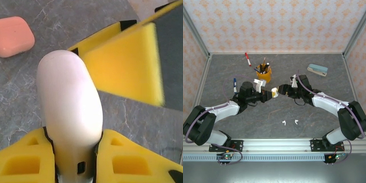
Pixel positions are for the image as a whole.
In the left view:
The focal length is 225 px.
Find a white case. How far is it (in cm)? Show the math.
Pixel: (68, 112)
Edges: (45, 126), (103, 115)
Span in pixels = √((103 - 45)² + (126 - 115)²) = 59 px
Real span ≈ 2.1 cm
Depth = focal length · real span / span in pixels = 225 · 2.1 / 59 = 8.0 cm
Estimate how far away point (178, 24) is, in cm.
9.3
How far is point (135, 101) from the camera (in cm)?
41.1
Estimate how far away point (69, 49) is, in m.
0.180
